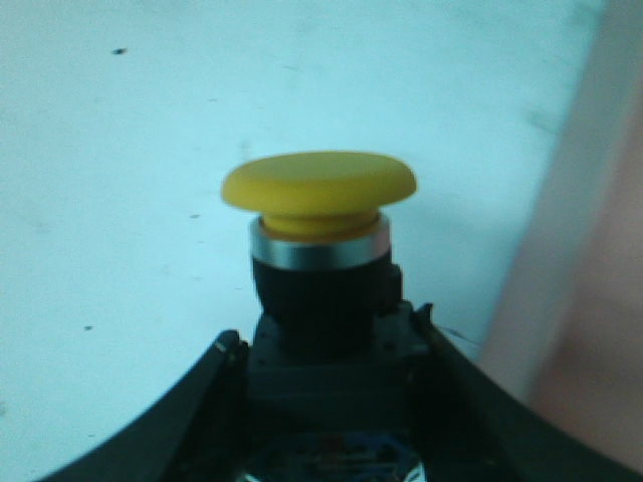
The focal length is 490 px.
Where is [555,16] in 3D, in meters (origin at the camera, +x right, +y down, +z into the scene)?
(0.121, -0.109, 0.255)

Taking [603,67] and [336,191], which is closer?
[336,191]

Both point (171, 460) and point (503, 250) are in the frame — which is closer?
point (171, 460)

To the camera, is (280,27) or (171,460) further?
(280,27)

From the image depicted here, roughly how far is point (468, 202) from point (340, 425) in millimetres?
193

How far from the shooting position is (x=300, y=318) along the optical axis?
0.095 meters

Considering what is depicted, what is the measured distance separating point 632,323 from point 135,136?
286 millimetres

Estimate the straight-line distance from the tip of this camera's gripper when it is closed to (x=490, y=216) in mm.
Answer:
176

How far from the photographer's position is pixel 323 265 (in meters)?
0.089

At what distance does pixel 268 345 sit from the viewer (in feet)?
0.330

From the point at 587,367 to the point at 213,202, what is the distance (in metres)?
0.217

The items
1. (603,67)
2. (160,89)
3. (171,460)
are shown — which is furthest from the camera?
(160,89)

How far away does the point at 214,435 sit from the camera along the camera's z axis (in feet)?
0.250

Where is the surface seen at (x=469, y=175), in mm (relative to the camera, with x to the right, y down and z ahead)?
(80, -29, 264)

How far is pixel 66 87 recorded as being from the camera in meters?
0.291

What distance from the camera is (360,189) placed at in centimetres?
8.6

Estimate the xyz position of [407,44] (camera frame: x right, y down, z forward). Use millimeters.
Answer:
(47, -99, 266)

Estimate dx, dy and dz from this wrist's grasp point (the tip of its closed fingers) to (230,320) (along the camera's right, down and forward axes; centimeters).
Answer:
(-5.3, 2.1, 16.8)

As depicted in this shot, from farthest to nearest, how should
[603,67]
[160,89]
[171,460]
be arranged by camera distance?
[160,89] > [603,67] > [171,460]

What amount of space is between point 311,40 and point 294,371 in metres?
0.221

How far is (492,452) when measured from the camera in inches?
2.63

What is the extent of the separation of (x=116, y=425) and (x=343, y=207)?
0.889 feet

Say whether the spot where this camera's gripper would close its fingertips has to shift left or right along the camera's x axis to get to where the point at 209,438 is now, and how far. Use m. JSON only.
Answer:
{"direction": "left", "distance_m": 0.019}

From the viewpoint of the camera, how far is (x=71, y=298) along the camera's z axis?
11.65 inches

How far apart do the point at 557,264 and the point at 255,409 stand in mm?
220

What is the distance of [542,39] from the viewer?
0.257 m

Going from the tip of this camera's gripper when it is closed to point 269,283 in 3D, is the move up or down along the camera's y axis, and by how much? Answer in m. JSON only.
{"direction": "up", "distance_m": 0.022}
